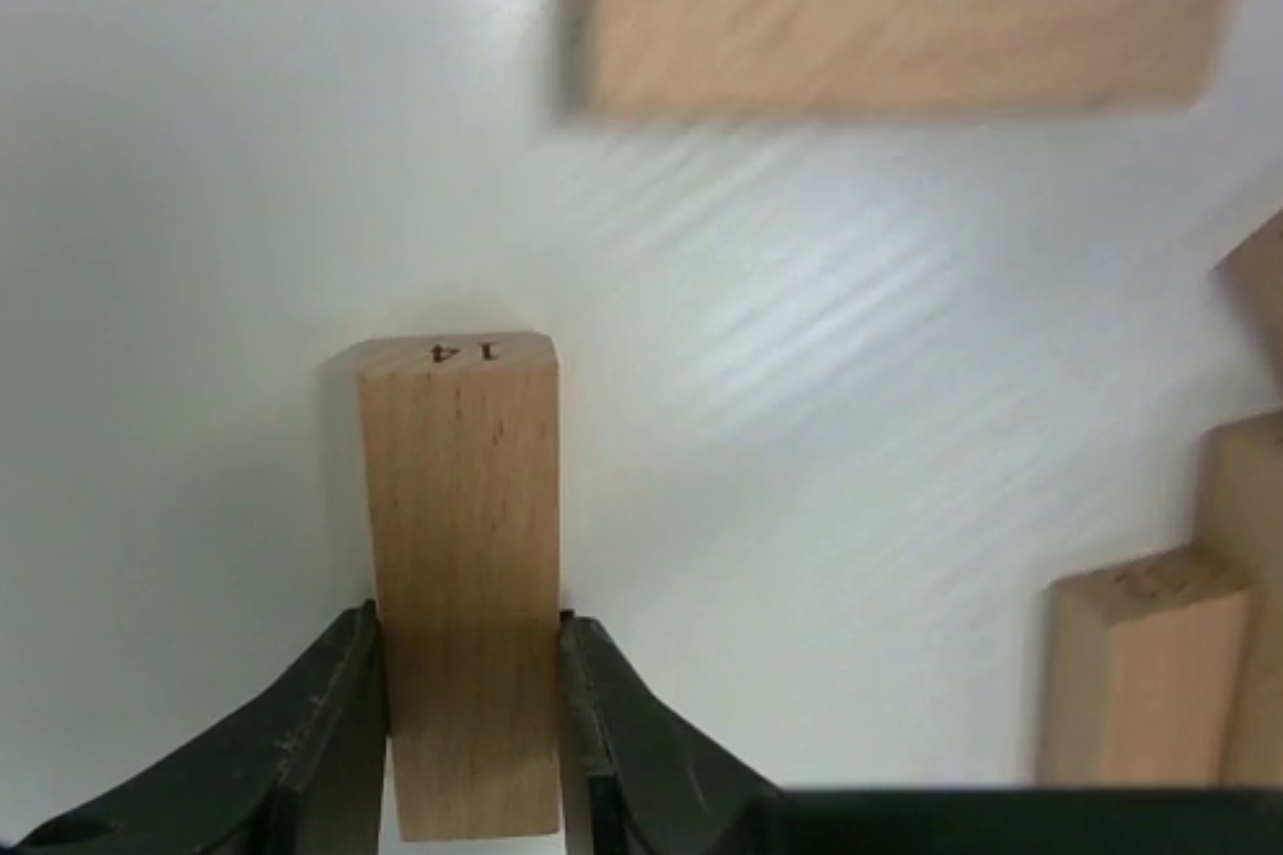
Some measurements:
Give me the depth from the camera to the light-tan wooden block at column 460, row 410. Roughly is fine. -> Roughly 12 centimeters.
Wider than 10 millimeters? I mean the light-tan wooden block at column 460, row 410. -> Yep.
